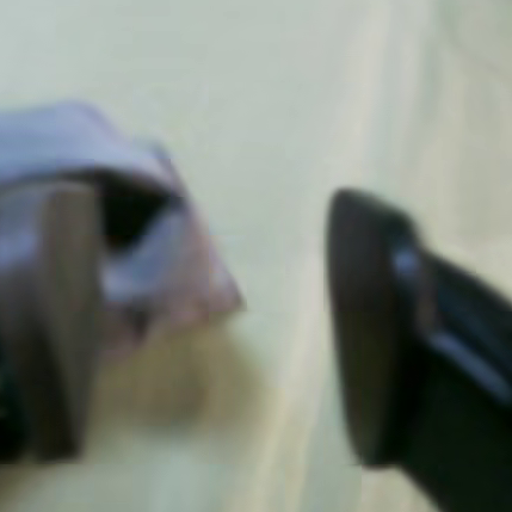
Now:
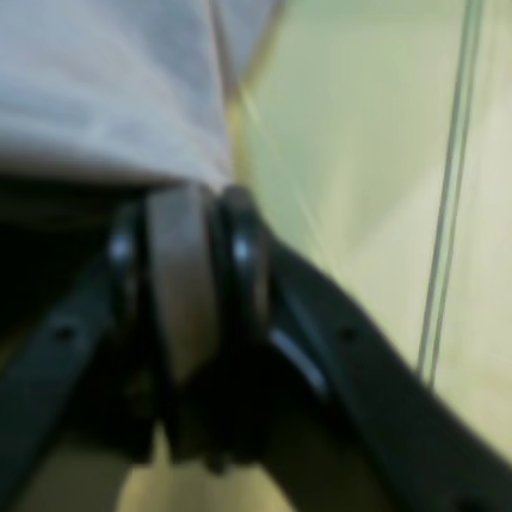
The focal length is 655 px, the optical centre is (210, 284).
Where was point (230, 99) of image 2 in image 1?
hidden
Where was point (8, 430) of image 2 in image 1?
on the gripper
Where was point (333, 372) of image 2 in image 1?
on the gripper
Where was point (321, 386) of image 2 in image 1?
on the gripper
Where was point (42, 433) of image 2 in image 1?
on the gripper
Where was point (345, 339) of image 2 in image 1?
on the gripper
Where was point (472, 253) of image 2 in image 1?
out of view
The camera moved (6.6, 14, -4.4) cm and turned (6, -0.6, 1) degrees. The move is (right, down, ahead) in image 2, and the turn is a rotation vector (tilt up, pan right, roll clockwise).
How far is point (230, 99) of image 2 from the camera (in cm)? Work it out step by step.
In image 1: hidden, so can't triangulate
Estimated depth ≈ 28.4 cm
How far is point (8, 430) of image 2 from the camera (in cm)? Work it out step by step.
In image 1: it moves with the camera, so can't triangulate
Estimated depth ≈ 6.8 cm
